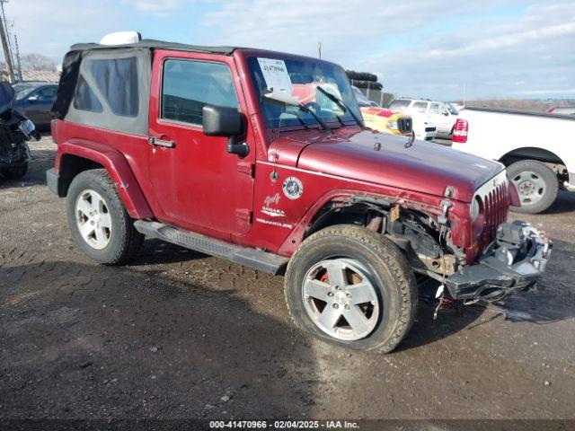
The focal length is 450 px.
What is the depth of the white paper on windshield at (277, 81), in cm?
361.0
